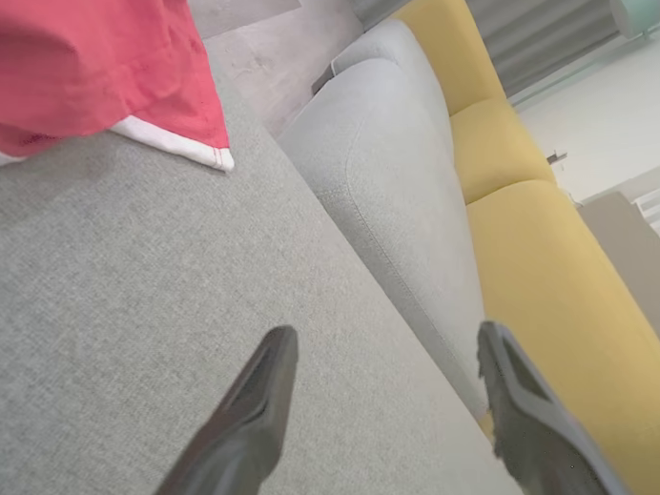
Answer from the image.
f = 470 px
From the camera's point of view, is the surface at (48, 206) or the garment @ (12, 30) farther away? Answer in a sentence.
Between the surface at (48, 206) and the garment @ (12, 30), the one that lies farther from the camera is the surface at (48, 206).
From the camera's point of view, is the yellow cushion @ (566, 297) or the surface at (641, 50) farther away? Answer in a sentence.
Between the yellow cushion @ (566, 297) and the surface at (641, 50), the one that lies farther from the camera is the surface at (641, 50).
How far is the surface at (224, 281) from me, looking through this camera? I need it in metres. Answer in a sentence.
From the viewpoint of this photo, the surface at (224, 281) is 0.256m away.
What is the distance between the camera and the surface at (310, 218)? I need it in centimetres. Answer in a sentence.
The estimated depth of the surface at (310, 218) from the camera is 40.0cm.
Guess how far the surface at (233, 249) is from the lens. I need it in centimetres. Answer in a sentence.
The distance between the lens and the surface at (233, 249) is 27.6cm.
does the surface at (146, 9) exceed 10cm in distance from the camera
yes
